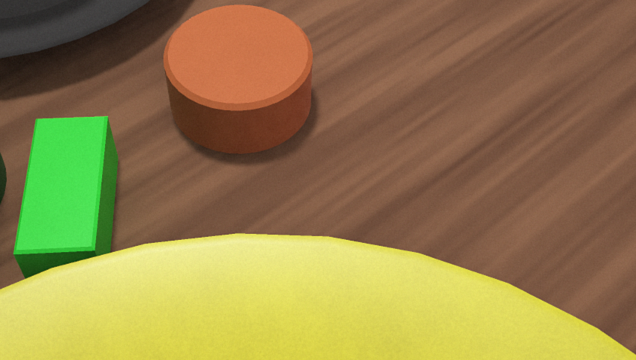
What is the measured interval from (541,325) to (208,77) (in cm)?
11.5

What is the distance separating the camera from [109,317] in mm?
197

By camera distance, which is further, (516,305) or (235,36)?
(235,36)

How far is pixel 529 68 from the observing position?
0.916 ft

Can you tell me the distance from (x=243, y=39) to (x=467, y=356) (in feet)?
0.381

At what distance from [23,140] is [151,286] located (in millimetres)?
82

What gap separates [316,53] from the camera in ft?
0.920

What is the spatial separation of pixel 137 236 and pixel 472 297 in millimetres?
95

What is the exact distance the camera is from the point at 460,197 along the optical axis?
246 millimetres

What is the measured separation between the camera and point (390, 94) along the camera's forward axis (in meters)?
0.270

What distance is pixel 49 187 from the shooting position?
0.219 m

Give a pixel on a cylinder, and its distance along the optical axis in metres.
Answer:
(238,78), 0.241 metres

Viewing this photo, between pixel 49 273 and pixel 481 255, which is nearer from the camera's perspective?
pixel 49 273

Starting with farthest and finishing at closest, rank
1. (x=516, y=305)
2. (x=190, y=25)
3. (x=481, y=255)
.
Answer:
(x=190, y=25) → (x=481, y=255) → (x=516, y=305)

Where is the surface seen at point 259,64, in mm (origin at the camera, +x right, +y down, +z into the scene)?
(-17, -34, 245)

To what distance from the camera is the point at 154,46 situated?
11.01 inches

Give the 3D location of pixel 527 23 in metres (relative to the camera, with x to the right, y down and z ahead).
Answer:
(0.074, -0.055, 0.293)

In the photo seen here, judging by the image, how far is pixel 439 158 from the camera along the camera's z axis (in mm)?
255
